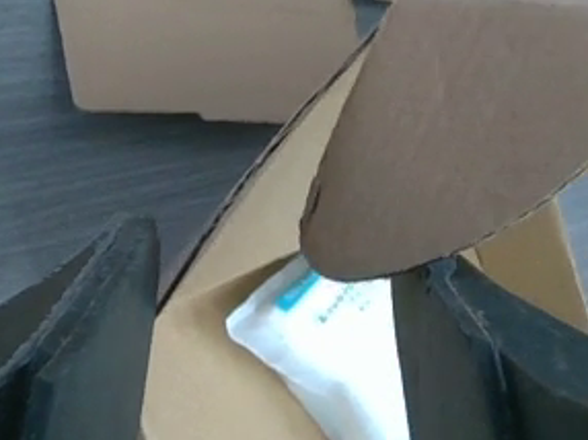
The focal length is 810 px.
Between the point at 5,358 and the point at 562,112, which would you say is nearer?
the point at 5,358

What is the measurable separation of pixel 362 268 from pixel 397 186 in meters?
0.01

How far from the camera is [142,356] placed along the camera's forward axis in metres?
0.13

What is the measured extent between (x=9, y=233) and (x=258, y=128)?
13.5 centimetres

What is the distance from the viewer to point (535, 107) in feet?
0.35

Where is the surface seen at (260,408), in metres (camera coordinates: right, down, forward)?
(-0.016, 0.087, 0.388)

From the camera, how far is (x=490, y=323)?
9.3 centimetres

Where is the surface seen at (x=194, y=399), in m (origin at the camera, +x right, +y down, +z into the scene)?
(-0.044, 0.079, 0.367)

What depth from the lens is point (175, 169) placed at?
1.221 ft

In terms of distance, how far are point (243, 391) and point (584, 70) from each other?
0.997ft

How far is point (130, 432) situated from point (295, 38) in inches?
12.81

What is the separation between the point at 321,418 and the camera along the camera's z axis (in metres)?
0.40

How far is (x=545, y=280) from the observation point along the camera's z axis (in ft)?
1.48

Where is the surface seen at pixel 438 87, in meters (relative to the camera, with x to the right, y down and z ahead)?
(0.023, -0.021, 0.125)

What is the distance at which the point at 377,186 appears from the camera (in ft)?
0.44

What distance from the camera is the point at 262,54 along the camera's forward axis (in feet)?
1.33

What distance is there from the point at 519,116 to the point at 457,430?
1.67 inches

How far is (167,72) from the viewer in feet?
1.20
